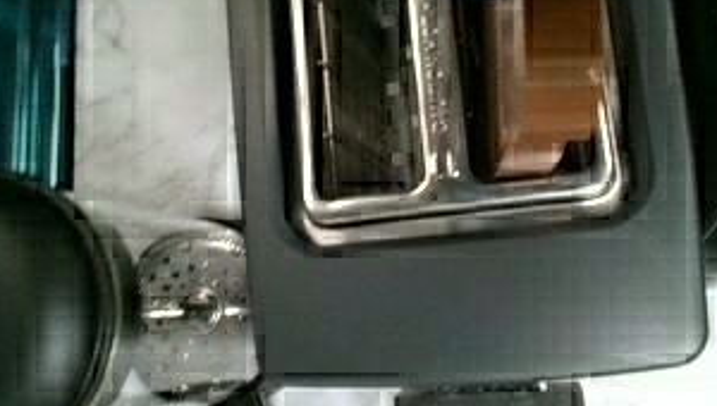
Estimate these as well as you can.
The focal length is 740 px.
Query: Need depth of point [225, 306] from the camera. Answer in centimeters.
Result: approx. 32.1 centimeters
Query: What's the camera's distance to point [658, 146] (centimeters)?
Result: approx. 19.7 centimeters
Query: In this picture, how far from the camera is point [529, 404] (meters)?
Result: approx. 0.232 meters
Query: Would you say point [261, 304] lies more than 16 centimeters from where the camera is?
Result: yes
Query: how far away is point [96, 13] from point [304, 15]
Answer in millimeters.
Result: approx. 288 millimeters
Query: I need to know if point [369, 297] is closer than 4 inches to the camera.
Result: no
